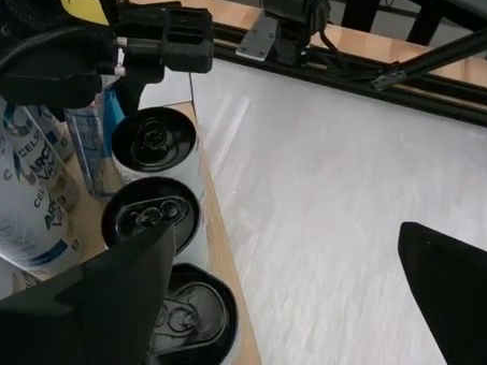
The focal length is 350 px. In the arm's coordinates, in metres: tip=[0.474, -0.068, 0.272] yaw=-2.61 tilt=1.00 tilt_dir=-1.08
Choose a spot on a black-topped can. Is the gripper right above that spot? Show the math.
Black-topped can: at (155, 200)
Where the gripper would land: below the image
Gap right in the image ≈ -0.061 m
Gap up in the image ≈ 0.057 m
Image right, in the arm's axes = (cos(yaw), sin(yaw)) = (cos(-2.61), sin(-2.61)) = (-0.862, -0.507)
Image up, in the arm's axes = (-sin(yaw), cos(yaw)) = (0.507, -0.862)
Move = gap right × image right + gap up × image up = -0.061 × (-0.862, -0.507) + 0.057 × (0.507, -0.862) = (0.081, -0.018) m
New position = tip + move = (0.474, -0.068) + (0.081, -0.018) = (0.555, -0.086) m
Distance to move = √(0.081² + (-0.018)²) = 0.083 m
Lined up (within 0.02 m)? 0.083 ≥ 0.02, so no
